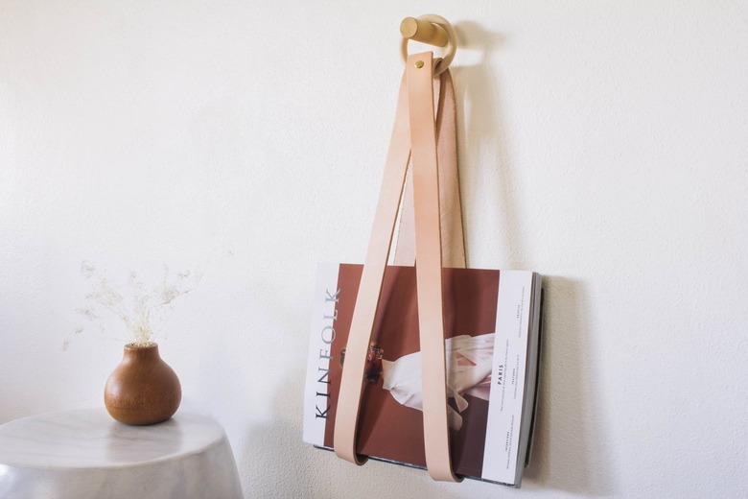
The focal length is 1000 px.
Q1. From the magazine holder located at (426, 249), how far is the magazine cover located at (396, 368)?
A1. ~14.6 centimetres

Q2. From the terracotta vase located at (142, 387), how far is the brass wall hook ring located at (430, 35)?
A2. ~57.4 centimetres

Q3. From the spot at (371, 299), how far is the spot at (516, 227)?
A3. ~18.7 centimetres

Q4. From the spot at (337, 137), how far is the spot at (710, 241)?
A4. ~48.0 centimetres

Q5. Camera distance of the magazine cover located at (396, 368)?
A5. ~117.0 centimetres

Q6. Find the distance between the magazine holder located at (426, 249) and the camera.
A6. ~113.9 centimetres

